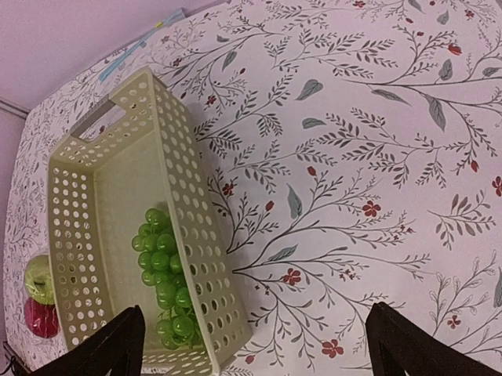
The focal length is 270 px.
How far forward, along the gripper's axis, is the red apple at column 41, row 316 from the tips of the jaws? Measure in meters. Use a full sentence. For the fingertips to be even with the red apple at column 41, row 316, the arm must advance 0.115 m.
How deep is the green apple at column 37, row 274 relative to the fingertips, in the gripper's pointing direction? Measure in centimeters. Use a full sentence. In the gripper's forward direction, the gap from the tips to the green apple at column 37, row 274 measures 14.4 cm.
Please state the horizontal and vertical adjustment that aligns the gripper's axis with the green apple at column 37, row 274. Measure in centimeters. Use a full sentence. The alignment correction needed for the green apple at column 37, row 274 in the gripper's frame is 31.2 cm left and 15.0 cm down.
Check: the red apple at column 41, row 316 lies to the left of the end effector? Yes.
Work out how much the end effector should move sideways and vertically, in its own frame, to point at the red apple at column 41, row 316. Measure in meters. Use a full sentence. In the gripper frame, pointing the fingers straight at the red apple at column 41, row 316 calls for a shift of 0.326 m left and 0.217 m down.
